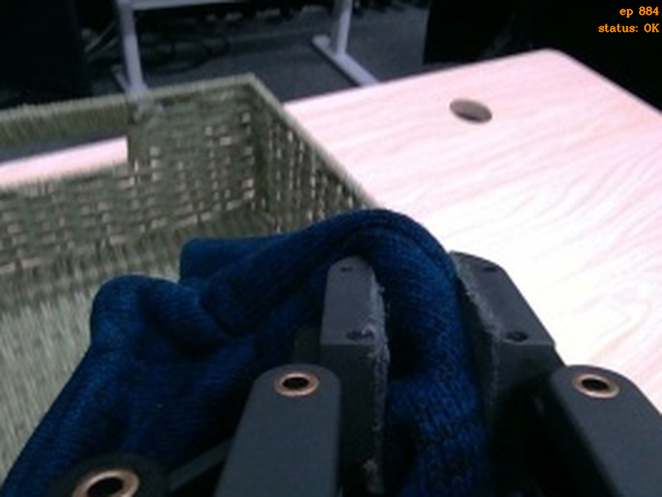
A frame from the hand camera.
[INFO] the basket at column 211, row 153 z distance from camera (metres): 0.385
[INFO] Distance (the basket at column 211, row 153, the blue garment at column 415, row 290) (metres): 0.313
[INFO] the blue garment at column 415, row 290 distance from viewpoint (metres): 0.097
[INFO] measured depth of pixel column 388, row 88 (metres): 0.615
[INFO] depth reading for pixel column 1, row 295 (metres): 0.352
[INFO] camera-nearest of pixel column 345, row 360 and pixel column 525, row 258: pixel column 345, row 360
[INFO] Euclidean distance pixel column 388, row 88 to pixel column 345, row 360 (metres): 0.576
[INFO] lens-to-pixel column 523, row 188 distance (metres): 0.515
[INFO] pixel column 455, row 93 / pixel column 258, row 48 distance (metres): 1.537
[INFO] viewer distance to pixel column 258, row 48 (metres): 2.009
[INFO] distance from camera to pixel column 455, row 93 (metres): 0.631
